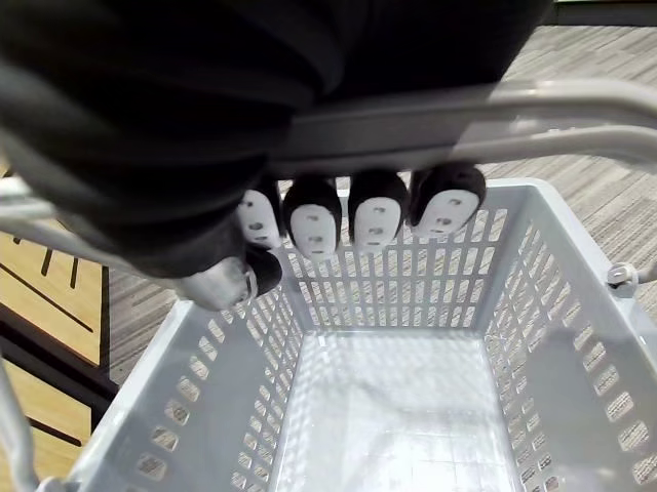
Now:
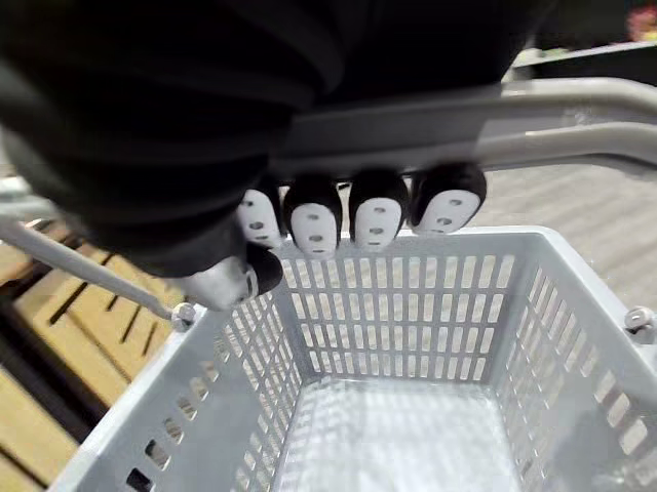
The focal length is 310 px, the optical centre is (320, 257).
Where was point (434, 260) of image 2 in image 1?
hidden
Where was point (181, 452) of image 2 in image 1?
hidden
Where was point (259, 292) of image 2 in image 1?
on the gripper
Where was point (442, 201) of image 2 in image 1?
on the gripper
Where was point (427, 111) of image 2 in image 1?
on the gripper
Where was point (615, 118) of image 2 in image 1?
on the gripper
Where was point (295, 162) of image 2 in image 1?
on the gripper
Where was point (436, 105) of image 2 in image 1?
on the gripper
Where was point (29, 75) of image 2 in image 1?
on the gripper
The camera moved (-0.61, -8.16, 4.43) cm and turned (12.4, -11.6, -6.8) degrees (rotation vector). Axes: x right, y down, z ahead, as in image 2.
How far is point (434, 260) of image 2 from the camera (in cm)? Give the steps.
Match in image 1: hidden, so can't triangulate
Depth ≈ 27.2 cm
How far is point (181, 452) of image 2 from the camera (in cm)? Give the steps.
Match in image 1: hidden, so can't triangulate
Depth ≈ 17.9 cm
